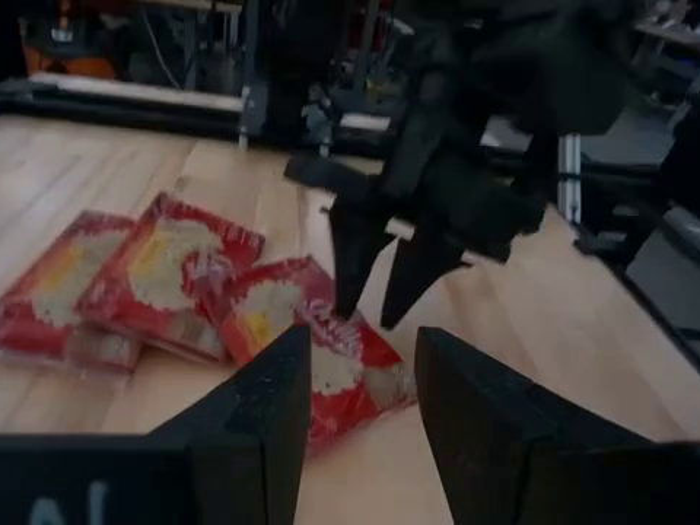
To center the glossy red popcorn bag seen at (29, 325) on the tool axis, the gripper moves 8.1 in to the left and 3.4 in down.
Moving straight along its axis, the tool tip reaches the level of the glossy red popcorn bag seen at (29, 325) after 7.0 in.
